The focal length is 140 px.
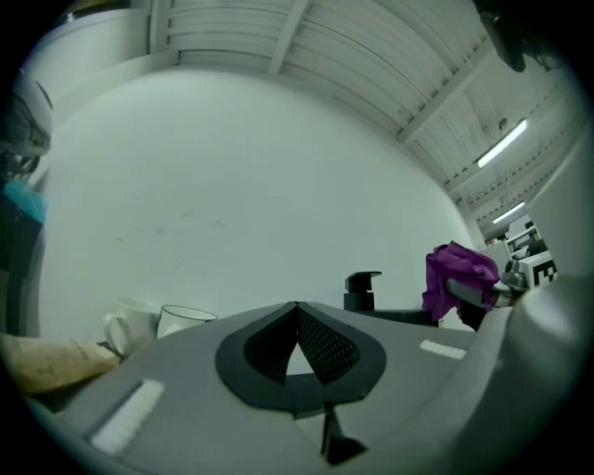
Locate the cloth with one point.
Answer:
[457, 274]

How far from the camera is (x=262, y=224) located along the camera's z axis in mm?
283

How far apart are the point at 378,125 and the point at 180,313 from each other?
2.30 meters

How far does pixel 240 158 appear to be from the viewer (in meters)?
0.34

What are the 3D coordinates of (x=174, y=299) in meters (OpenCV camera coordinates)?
(-0.199, 0.104, 0.173)

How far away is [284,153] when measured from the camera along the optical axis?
0.41 meters

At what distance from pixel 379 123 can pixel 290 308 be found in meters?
2.35

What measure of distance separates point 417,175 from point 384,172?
0.78 meters

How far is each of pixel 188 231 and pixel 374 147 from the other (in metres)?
1.12

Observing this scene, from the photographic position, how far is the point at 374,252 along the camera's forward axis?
37.2 cm

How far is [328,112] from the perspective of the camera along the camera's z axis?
796 millimetres

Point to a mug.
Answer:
(125, 327)

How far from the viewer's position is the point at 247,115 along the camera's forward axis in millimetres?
443

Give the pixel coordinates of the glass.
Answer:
(186,319)

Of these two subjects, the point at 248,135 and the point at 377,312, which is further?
the point at 248,135

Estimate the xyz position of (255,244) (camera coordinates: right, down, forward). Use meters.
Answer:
(-0.080, 0.018, 0.262)

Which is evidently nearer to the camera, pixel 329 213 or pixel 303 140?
pixel 329 213

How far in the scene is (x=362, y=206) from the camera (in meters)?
0.44

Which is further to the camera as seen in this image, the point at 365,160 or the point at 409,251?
the point at 365,160

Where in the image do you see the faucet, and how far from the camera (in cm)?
[362, 290], 21.4 cm

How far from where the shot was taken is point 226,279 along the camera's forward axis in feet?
0.72
